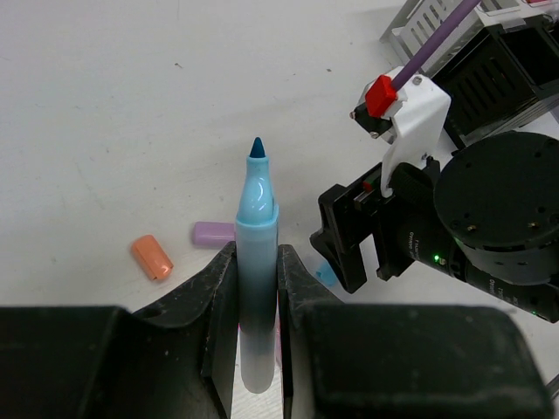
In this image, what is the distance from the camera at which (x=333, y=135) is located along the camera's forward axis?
0.444m

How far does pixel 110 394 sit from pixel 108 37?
1.530 ft

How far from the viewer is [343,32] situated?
0.516 meters

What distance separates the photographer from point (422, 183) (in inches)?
9.24

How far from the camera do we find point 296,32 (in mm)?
488

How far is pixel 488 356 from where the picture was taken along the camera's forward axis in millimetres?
31

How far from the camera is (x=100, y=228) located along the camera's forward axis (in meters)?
0.328

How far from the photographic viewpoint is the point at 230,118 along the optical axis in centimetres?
40.9

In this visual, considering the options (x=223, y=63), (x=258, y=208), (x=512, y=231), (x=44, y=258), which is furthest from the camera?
(x=223, y=63)

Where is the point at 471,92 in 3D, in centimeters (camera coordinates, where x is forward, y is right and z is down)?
(44.3, 25.9, -15.8)

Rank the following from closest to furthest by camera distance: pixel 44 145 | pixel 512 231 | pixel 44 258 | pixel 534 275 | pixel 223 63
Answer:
pixel 512 231
pixel 534 275
pixel 44 258
pixel 44 145
pixel 223 63

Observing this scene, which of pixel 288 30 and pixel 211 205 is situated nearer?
pixel 211 205

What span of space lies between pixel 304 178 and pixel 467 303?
0.822 ft

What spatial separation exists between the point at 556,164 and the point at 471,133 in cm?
38.1

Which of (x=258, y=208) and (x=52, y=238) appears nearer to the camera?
(x=258, y=208)

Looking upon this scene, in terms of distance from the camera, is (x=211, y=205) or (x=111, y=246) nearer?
(x=111, y=246)

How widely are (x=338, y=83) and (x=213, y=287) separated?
1.464ft

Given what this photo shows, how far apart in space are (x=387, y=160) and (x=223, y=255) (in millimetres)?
150

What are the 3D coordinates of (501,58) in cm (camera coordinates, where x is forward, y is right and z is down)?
(39.5, 26.7, -18.0)

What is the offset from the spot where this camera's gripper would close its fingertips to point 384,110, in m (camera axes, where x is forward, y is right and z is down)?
(0.058, 0.073, -0.079)

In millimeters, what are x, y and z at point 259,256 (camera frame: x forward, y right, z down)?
(117, -4, 15)

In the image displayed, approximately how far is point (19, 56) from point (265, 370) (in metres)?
0.417

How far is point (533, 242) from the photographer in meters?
0.135

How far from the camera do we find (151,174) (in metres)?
0.360

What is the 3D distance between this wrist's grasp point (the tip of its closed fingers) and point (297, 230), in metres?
0.238

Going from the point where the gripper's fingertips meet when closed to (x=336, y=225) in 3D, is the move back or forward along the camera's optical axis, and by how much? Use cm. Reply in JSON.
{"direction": "forward", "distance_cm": 9.8}

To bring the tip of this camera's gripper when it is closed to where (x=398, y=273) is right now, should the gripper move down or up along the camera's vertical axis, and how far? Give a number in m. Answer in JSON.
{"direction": "down", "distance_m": 0.033}
